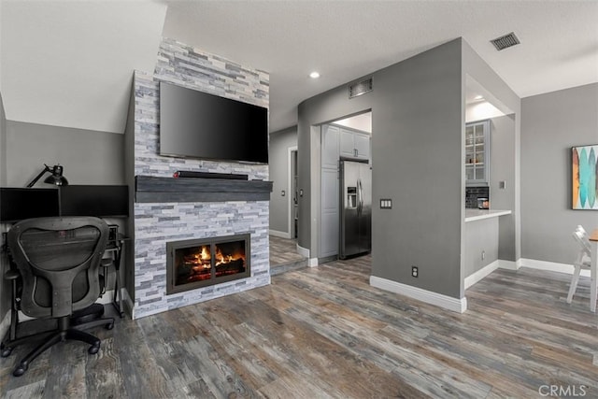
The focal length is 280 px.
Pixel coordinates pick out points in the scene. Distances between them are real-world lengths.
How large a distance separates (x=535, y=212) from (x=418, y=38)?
363 cm

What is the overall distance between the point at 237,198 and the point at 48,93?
2049 mm

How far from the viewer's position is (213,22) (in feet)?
8.64

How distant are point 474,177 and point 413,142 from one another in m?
2.23

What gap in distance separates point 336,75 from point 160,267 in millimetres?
3254

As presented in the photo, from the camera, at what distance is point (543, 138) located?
4461mm

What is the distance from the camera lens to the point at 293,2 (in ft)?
7.69

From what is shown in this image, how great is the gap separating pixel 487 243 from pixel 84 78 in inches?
214

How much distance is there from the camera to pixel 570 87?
13.7ft

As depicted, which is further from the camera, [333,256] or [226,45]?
[333,256]

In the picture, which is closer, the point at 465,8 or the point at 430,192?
the point at 465,8

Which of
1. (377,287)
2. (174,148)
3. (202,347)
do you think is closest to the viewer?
(202,347)

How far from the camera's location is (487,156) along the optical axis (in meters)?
4.61

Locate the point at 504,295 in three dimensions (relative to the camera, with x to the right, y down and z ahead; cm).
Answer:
(246, 115, 334)

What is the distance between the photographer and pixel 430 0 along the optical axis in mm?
2330

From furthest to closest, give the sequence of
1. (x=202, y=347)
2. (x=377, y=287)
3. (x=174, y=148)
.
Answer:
(x=377, y=287) > (x=174, y=148) > (x=202, y=347)

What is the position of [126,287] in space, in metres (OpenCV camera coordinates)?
(-1.95, 0.99, 3.15)

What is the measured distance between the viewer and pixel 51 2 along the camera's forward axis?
2.09 m

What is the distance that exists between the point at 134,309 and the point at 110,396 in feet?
3.80

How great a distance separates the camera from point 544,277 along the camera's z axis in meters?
4.02

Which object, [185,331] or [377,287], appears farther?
[377,287]

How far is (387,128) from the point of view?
3.54 m

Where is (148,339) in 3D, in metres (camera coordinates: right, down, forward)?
(-1.28, 1.19, 2.37)
